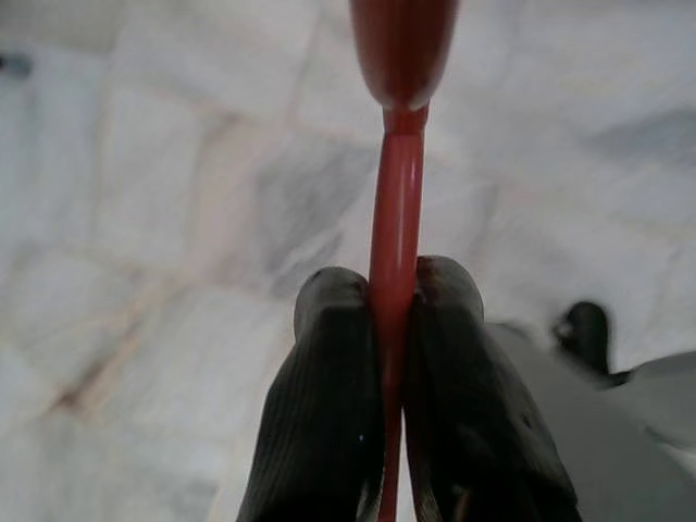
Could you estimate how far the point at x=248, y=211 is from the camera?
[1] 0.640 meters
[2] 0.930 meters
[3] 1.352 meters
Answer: 1
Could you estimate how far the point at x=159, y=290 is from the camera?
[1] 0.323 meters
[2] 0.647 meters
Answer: 2
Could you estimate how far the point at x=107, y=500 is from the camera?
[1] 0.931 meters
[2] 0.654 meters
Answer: 2
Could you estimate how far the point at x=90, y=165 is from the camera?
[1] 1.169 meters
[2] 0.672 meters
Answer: 2
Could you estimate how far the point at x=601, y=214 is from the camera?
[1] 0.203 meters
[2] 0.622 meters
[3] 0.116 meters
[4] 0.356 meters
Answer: 2
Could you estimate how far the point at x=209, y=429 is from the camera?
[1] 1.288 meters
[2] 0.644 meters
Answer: 2
